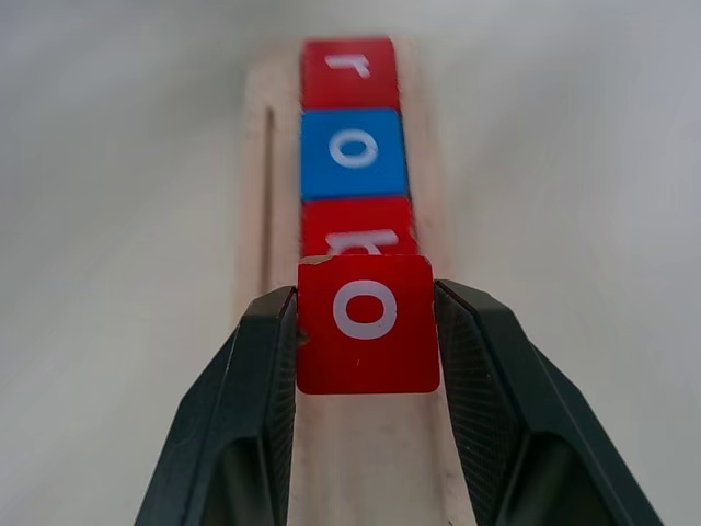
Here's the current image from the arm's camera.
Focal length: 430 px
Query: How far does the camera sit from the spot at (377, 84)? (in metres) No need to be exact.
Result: Somewhere near 0.14 metres.
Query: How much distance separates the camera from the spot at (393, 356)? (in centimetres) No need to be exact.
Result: That's 9 centimetres.
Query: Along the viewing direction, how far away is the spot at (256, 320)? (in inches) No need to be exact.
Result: 3 inches.
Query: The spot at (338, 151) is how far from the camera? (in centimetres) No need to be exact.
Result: Estimated at 13 centimetres.
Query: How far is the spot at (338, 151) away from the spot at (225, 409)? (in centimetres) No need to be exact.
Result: 9 centimetres or so.
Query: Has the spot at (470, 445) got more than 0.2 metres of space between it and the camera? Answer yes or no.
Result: no
